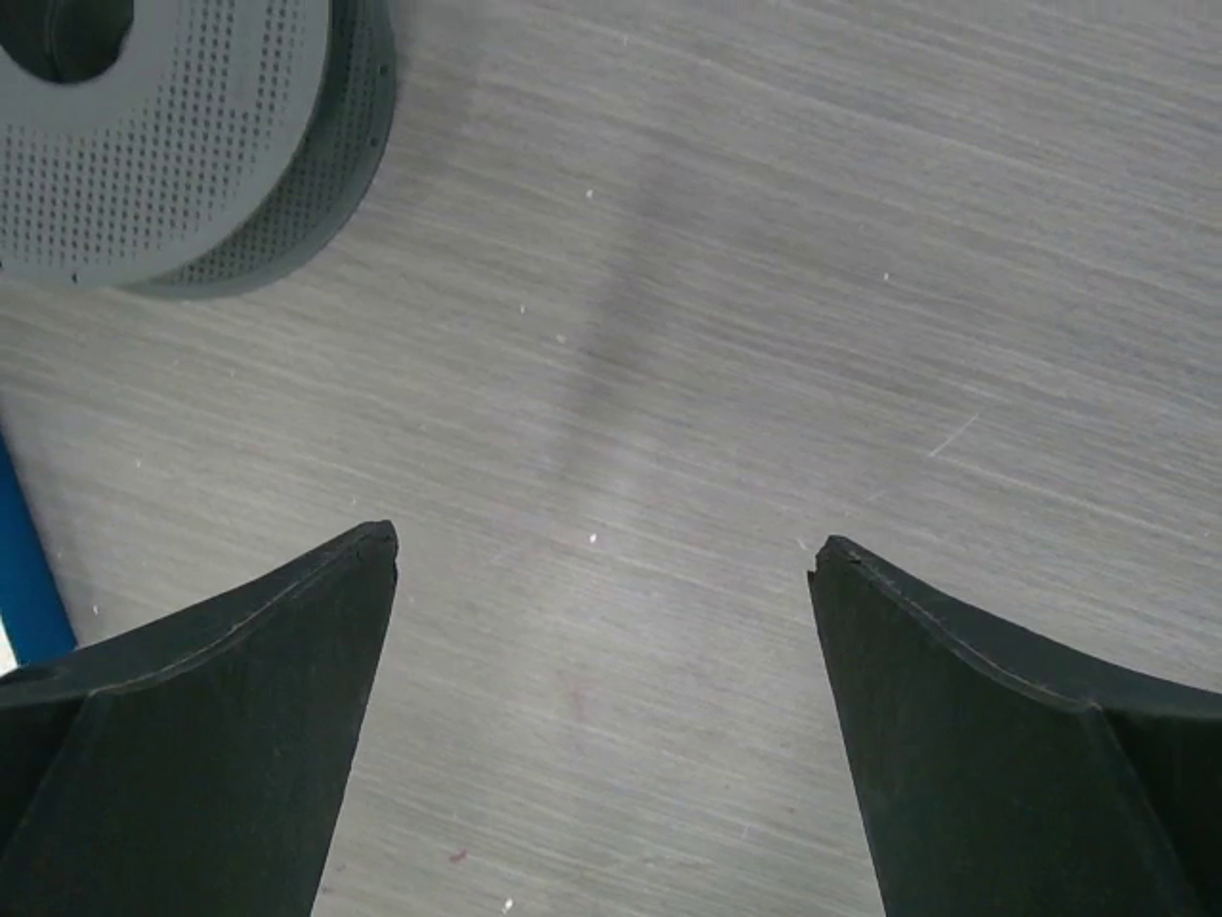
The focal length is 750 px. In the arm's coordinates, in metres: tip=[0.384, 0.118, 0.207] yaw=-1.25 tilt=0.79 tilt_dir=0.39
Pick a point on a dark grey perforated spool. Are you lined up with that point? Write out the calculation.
Dark grey perforated spool: pixel (329, 176)
Going straight down, the gripper lands at: (637, 462)
Offset right in the image ≈ -0.132 m
Offset up in the image ≈ 0.122 m
Image right, in the arm's axes = (cos(yaw), sin(yaw)) = (cos(-1.25), sin(-1.25)) = (0.315, -0.949)
Image up, in the arm's axes = (-sin(yaw), cos(yaw)) = (0.949, 0.315)
Move = offset right × image right + offset up × image up = -0.132 × (0.315, -0.949) + 0.122 × (0.949, 0.315) = (0.074, 0.164) m
Target = tip + move = (0.384, 0.118) + (0.074, 0.164) = (0.458, 0.282) m
Distance to move = √(0.074² + 0.164²) = 0.180 m
Lined up (within 0.02 m)? 0.180 ≥ 0.02, so no
